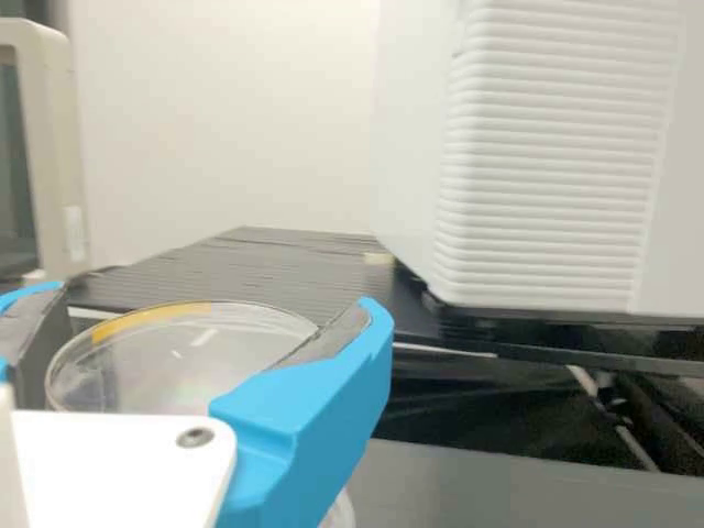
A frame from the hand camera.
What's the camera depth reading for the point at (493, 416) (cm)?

71 cm

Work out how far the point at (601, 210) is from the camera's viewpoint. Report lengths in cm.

35 cm

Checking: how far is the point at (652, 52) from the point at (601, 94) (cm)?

4 cm

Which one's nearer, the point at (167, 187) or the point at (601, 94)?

The point at (601, 94)

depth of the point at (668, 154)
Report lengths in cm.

34 cm

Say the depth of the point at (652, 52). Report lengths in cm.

32 cm

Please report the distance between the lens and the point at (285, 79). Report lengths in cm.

117 cm

